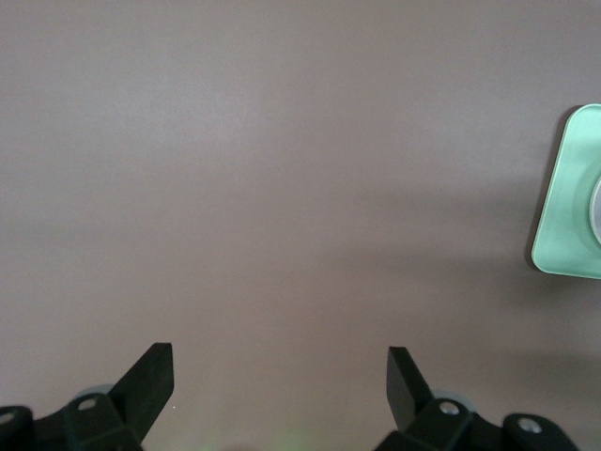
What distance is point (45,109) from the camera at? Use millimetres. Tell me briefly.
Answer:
The camera is separated from point (45,109) by 550 millimetres.
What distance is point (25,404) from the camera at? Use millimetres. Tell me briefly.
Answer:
The camera is separated from point (25,404) by 653 millimetres.
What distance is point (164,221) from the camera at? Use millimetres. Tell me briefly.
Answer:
The camera is separated from point (164,221) by 586 millimetres.
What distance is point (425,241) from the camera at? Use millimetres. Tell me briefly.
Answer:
The camera is separated from point (425,241) by 593 millimetres.
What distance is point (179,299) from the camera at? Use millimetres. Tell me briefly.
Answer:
The camera is separated from point (179,299) by 612 millimetres.
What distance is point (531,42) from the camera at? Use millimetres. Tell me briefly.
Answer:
The camera is separated from point (531,42) by 533 millimetres.
